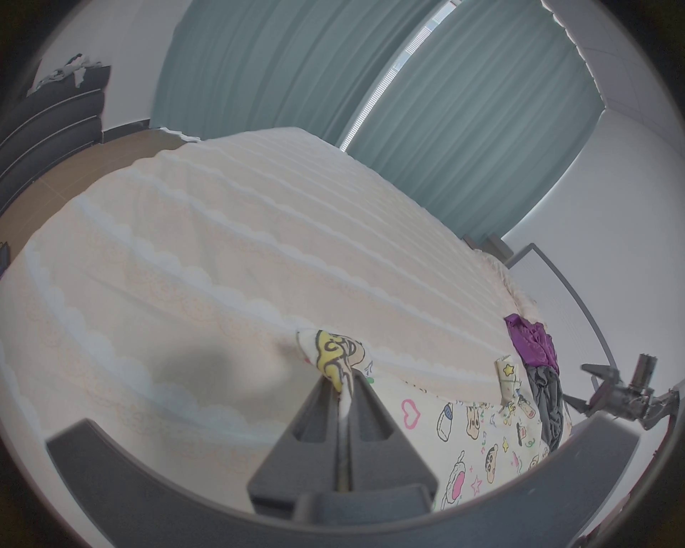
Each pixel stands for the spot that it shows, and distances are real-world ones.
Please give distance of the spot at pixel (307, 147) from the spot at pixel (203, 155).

42.0 cm

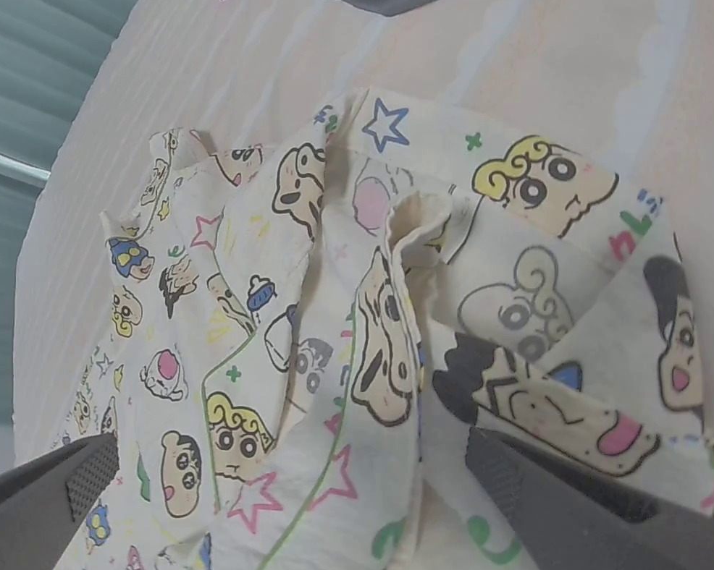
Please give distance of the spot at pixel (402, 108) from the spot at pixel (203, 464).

21.1 cm

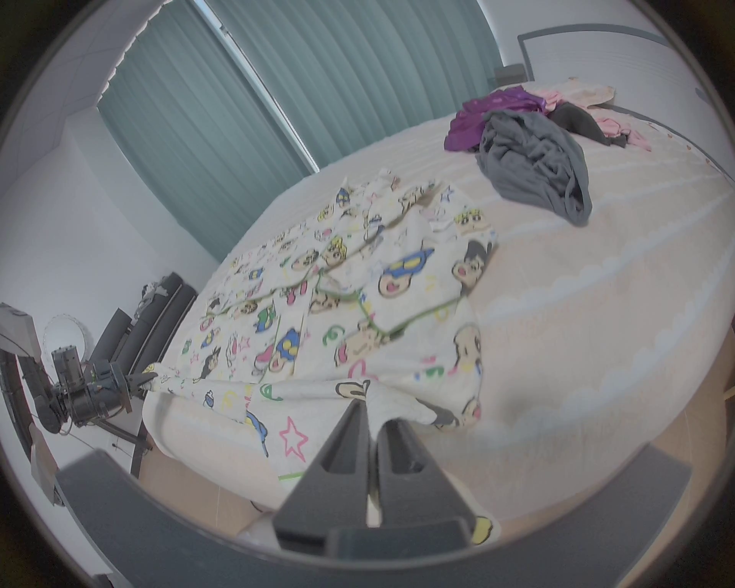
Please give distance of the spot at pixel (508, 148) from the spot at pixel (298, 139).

156.2 cm

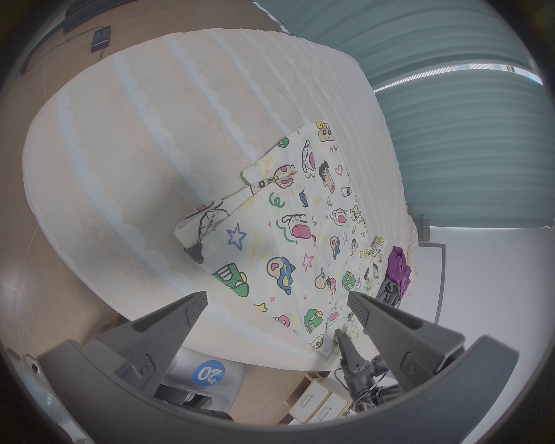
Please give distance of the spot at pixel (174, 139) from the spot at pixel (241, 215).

10.2 cm

